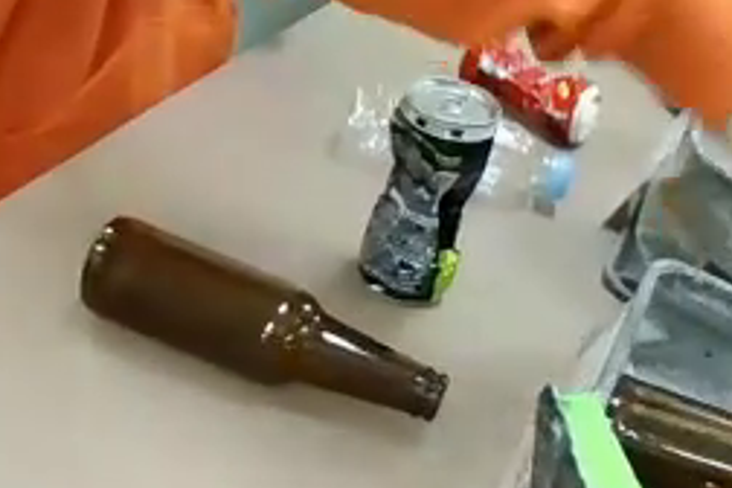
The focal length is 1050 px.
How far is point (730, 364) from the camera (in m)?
0.57
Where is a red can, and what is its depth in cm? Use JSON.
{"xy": [553, 103], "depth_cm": 85.0}
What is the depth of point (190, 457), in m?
0.49
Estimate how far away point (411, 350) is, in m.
0.58
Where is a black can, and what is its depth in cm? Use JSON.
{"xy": [442, 126], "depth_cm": 55.0}
